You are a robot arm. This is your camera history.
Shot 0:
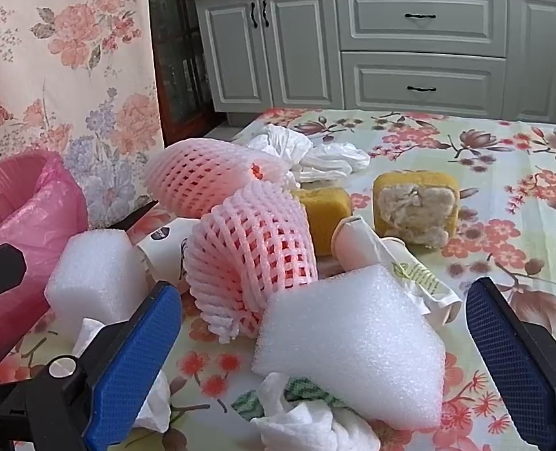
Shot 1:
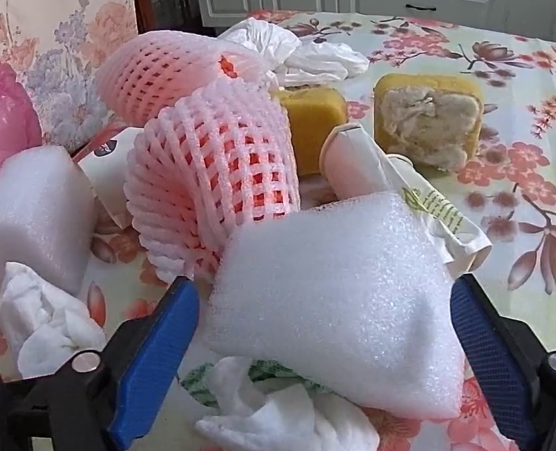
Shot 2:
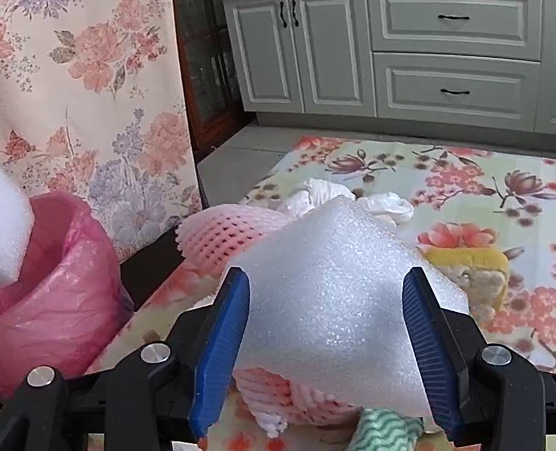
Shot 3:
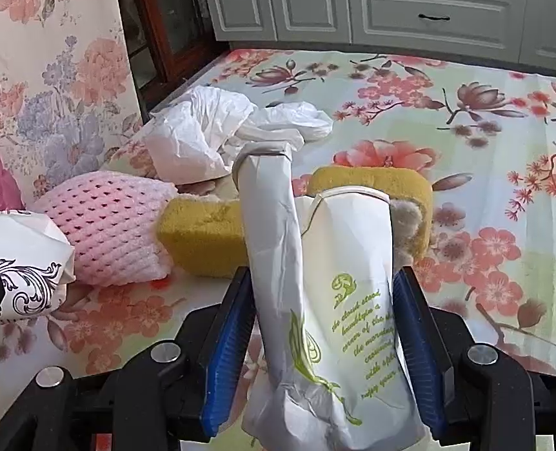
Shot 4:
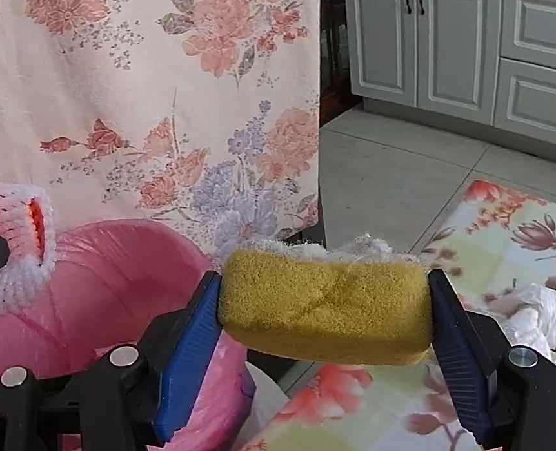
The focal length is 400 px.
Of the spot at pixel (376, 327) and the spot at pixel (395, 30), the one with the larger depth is the spot at pixel (395, 30).
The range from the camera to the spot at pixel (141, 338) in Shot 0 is 95 mm.
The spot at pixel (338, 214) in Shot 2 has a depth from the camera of 125 mm.
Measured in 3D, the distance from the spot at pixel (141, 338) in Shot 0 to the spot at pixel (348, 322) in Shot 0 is 93 mm.
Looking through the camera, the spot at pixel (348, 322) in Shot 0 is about 161 mm away.
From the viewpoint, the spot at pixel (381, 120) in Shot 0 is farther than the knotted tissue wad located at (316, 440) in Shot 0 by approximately 357 mm.
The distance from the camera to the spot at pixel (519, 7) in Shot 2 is 1132 mm.
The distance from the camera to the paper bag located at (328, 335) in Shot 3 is 93 mm.
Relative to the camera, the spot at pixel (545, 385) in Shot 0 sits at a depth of 64 mm.
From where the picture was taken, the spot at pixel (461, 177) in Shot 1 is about 224 mm away.
